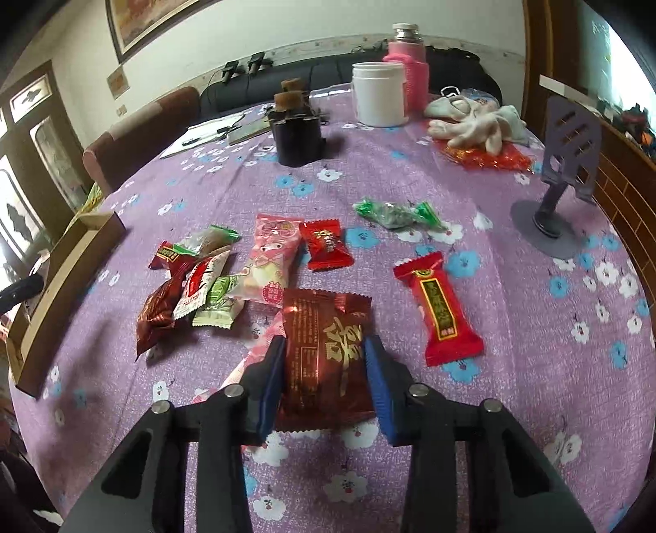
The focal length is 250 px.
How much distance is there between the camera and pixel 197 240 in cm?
19.5

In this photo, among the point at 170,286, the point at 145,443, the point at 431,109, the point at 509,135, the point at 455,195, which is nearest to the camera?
the point at 145,443

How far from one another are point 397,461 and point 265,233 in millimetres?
177

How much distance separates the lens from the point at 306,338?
0.113m

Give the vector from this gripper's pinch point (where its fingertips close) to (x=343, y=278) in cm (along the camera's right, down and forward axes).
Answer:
(1.0, -3.5, 4.0)

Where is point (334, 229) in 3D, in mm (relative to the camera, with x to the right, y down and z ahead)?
(6, -35, 189)

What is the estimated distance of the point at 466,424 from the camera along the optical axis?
0.061 metres

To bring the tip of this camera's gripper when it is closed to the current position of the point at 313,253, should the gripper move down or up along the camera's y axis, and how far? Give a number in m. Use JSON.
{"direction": "up", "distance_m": 0.052}

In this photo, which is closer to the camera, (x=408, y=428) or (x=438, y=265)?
(x=408, y=428)

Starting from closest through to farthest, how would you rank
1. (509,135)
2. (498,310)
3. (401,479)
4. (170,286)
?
(401,479), (498,310), (170,286), (509,135)

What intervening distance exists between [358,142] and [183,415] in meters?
0.305

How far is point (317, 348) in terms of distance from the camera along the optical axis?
11.0 cm

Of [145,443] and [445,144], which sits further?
[445,144]

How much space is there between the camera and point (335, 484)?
0.091 metres

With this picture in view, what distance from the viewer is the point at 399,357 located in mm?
129

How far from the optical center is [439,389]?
0.113 meters

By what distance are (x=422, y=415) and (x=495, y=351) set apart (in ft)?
0.280

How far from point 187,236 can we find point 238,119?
1.513 ft

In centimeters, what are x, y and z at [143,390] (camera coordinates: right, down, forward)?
(-13.2, 8.3, 13.2)

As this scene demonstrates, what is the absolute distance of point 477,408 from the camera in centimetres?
6.7

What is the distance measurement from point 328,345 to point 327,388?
20 mm

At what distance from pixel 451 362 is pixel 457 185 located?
0.169 meters

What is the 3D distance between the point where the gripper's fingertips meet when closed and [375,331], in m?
0.030

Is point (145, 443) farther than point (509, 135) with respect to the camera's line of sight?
No

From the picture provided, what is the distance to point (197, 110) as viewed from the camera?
4.227 feet

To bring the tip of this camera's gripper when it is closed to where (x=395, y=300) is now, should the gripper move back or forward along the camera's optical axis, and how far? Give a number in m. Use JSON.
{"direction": "forward", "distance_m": 0.024}

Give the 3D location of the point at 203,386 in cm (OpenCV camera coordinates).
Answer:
(-7.7, 6.9, 13.3)
